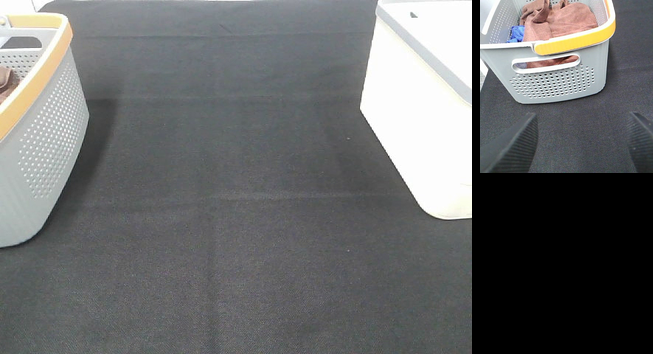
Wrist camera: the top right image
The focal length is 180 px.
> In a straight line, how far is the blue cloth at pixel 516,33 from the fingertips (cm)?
44.1 cm
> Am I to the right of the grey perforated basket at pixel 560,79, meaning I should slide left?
yes
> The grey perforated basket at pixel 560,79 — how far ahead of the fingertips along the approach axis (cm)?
23.9 cm
